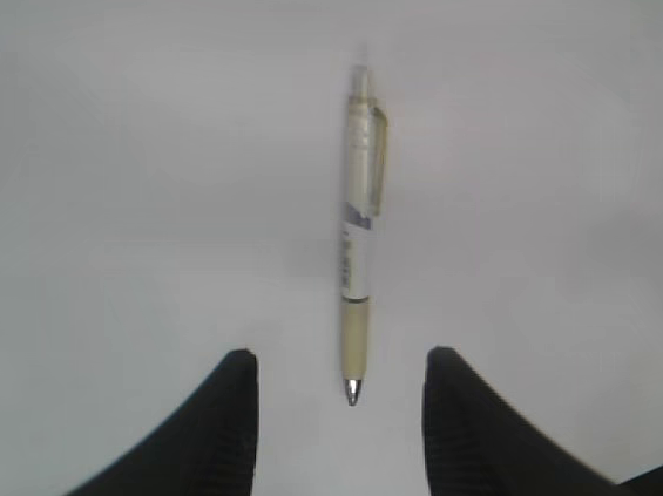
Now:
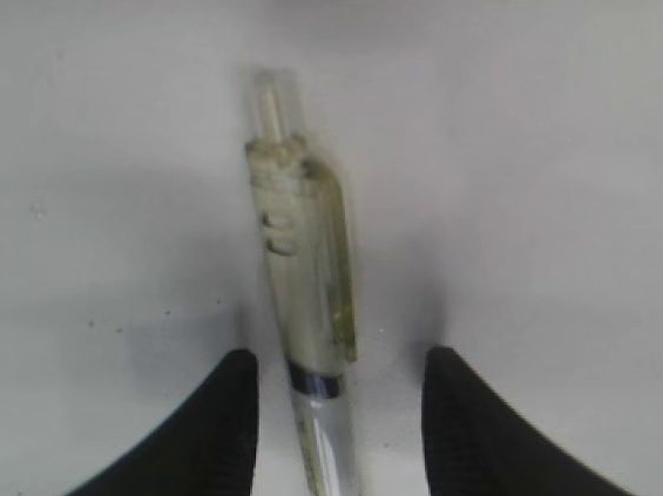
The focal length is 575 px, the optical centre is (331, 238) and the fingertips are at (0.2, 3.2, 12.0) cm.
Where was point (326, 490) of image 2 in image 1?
[355, 283]
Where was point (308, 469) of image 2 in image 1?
[346, 271]
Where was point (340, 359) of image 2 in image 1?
[372, 209]
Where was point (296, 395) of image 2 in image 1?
[347, 225]
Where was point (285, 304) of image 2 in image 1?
[353, 174]
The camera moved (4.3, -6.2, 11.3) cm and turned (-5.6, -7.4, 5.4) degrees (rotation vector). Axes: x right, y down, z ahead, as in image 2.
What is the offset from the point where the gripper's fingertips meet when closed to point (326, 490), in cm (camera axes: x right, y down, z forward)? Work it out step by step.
In image 1: (355, 283)
Lens distortion: small
Without the rotation = (355, 283) rotated by (5.6, 7.4, -5.4) degrees = (432, 221)
Parallax in y = 221 − 490 = -269 px
Pixels from centre = 221 − 238 = -17 px
Depth = (focal length × move down − pixels from centre × move ahead) / parallax = (575 × (-6.2) − (-17) × 11.3) / (-269) = (-3565 − (-192.1)) / (-269) = -3372.9 / (-269) = 12.5 cm
Right of the camera = (x − centre x) × depth / focal length = (326 − 331) × 12.5 / 575 = -0.1 cm
Down from the camera = (y − centre y) × depth / focal length = (490 − 238) × 12.5 / 575 = 5.5 cm
From the fingertips = (right, down, depth) − fingertips = (-0.1, 5.5, 12.5) − (0.2, 3.2, 12.0) = (-0.3, 2.3, 0.5) cm
Between the fingers? no
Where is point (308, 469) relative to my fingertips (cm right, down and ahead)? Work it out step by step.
In image 1: (346, 271)
Lens distortion: small
Without the rotation = (346, 271) rotated by (5.6, 7.4, -5.4) degrees = (421, 210)
Parallax in y = 210 − 469 = -259 px
Pixels from centre = 210 − 238 = -28 px
Depth = (focal length × move down − pixels from centre × move ahead) / parallax = (575 × (-6.2) − (-28) × 11.3) / (-259) = (-3565 − (-316.4)) / (-259) = -3248.6 / (-259) = 12.5 cm
Right of the camera = (x − centre x) × depth / focal length = (308 − 331) × 12.5 / 575 = -0.5 cm
Down from the camera = (y − centre y) × depth / focal length = (469 − 238) × 12.5 / 575 = 5.0 cm
From the fingertips = (right, down, depth) − fingertips = (-0.5, 5.0, 12.5) − (0.2, 3.2, 12.0) = (-0.7, 1.8, 0.5) cm
Between the fingers? no
